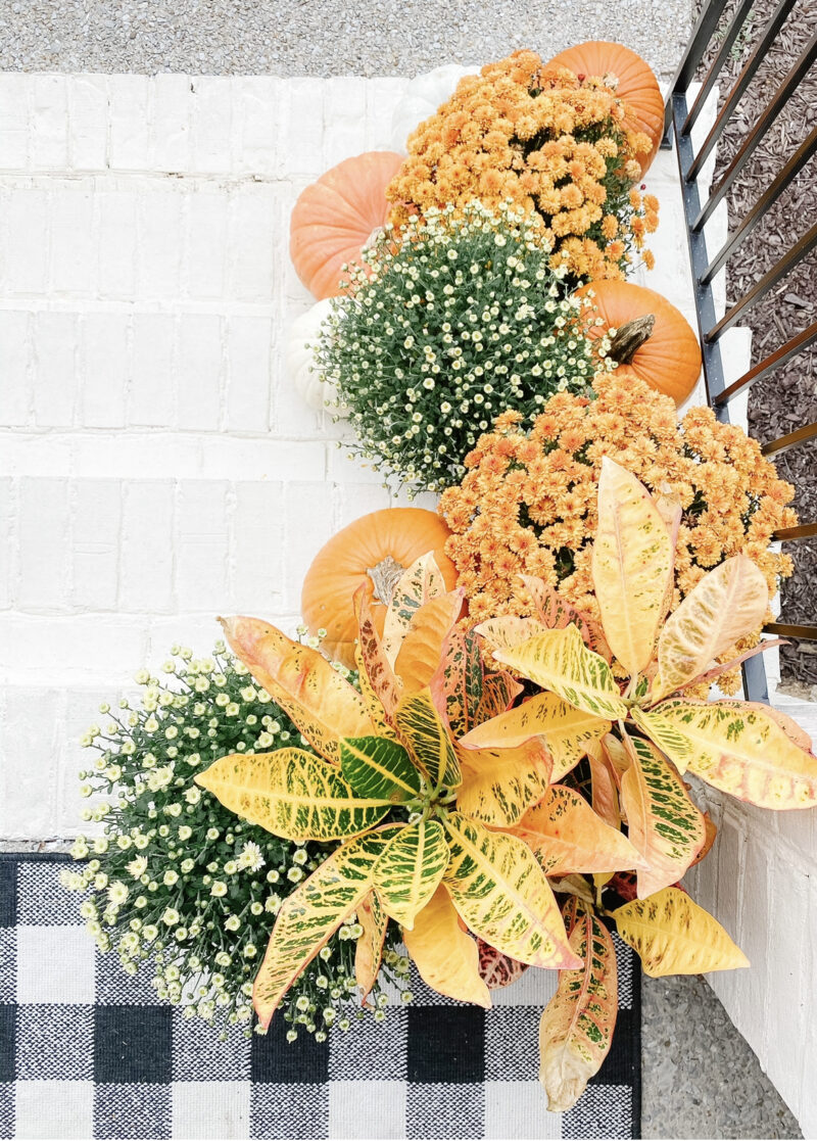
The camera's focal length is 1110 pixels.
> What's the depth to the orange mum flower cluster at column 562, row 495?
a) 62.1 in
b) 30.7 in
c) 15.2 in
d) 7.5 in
a) 62.1 in
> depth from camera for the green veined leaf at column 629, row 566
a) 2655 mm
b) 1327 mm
b) 1327 mm
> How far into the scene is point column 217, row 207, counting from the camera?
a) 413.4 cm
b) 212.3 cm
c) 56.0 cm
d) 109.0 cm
b) 212.3 cm
